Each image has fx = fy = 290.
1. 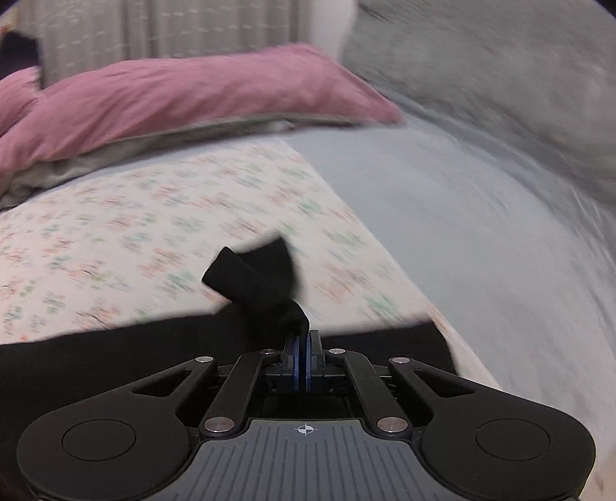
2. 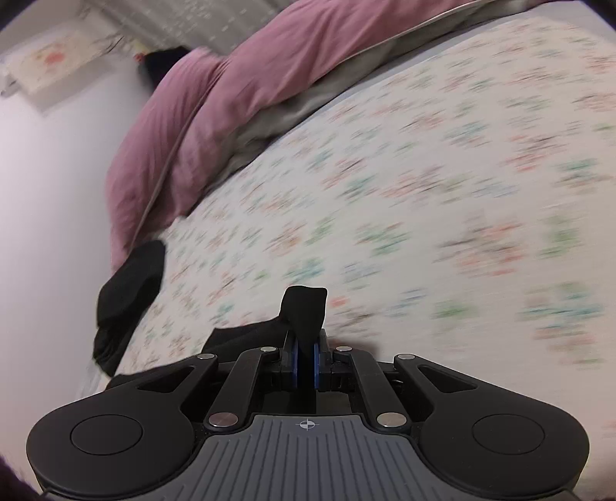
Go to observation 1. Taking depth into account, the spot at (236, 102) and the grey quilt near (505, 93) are 27 inches apart.
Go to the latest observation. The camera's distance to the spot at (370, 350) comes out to 7 inches.
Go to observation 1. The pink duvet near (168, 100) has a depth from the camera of 22 inches.
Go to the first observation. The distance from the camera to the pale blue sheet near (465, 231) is 15 inches.
